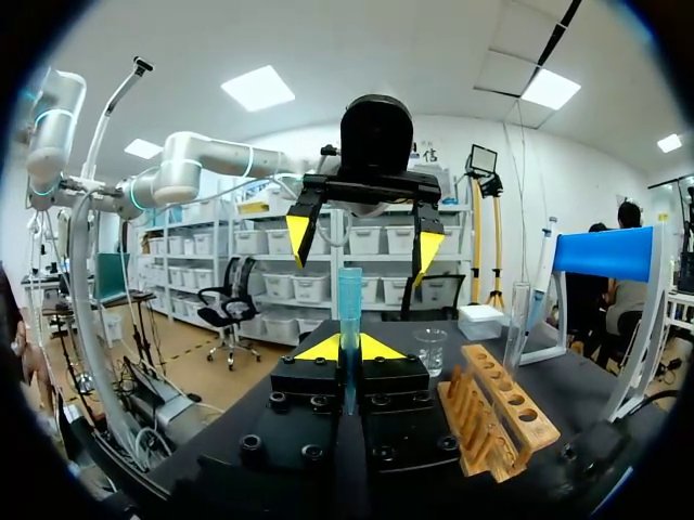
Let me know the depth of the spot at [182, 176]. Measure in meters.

0.419 m

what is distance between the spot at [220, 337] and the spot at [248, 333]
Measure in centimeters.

41.5 cm

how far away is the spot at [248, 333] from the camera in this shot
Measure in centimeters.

218.2 cm

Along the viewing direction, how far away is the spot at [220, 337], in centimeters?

219.4 cm

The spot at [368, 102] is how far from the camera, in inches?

6.5 in

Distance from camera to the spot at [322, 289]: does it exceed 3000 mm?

no

